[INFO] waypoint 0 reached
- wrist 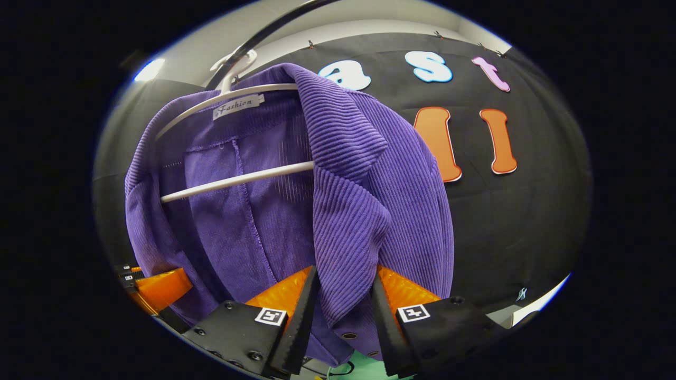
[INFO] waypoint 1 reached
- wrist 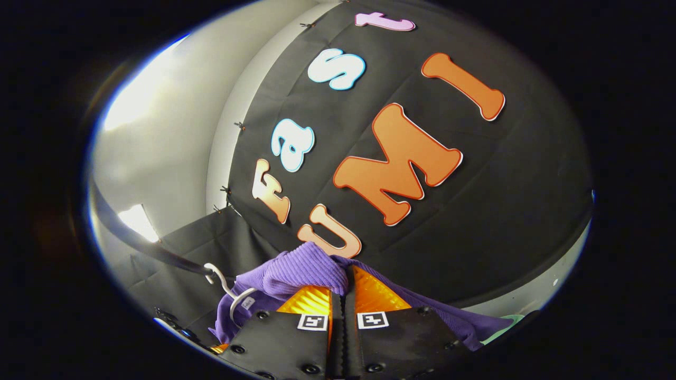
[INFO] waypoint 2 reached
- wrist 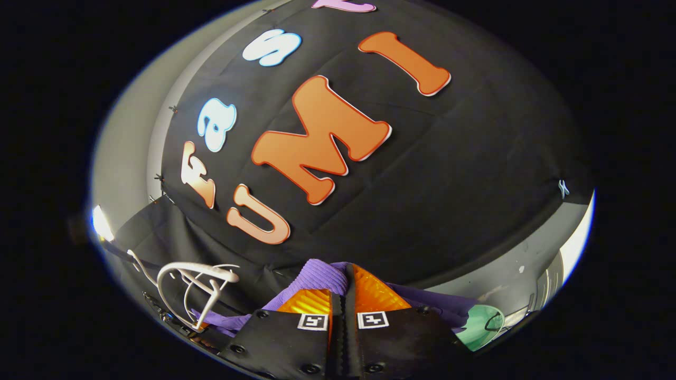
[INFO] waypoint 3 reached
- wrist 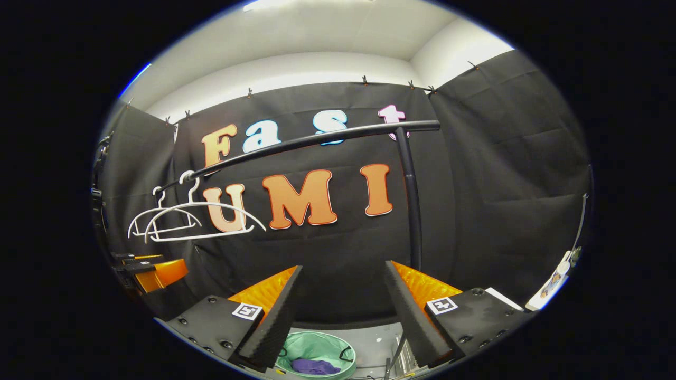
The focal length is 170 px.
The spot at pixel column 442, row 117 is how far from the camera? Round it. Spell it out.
one hundred ten centimetres
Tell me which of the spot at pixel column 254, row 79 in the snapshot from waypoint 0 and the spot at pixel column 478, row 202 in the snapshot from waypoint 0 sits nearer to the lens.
the spot at pixel column 254, row 79 in the snapshot from waypoint 0
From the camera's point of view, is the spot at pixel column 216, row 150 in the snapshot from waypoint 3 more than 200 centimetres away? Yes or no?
no
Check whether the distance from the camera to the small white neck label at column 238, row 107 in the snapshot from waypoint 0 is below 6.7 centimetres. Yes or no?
no
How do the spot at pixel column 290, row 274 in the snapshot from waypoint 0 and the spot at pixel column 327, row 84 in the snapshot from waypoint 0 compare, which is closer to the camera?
the spot at pixel column 327, row 84 in the snapshot from waypoint 0
